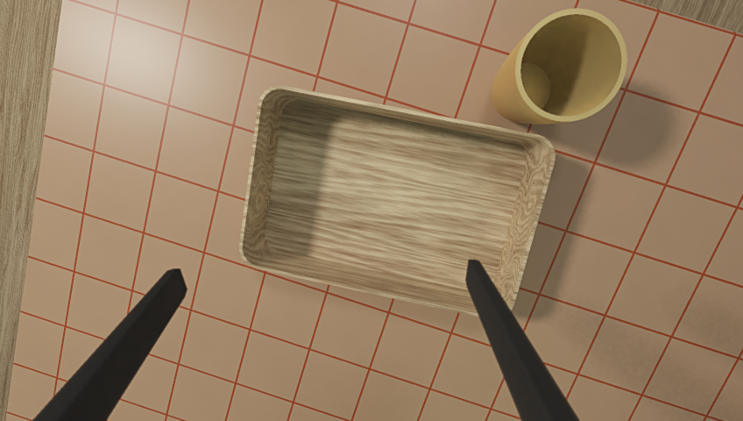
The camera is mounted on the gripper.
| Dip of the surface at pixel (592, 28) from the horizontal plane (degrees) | 89 |
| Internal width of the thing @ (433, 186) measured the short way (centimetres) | 11.0 |
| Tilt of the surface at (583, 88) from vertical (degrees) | 5 |
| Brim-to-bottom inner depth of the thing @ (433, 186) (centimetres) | 3.8 |
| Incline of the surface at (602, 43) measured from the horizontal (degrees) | 88 |
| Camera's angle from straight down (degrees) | 10 |
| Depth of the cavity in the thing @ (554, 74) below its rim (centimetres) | 6.3 |
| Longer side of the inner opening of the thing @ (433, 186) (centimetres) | 17.2 |
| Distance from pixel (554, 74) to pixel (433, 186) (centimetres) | 10.3 |
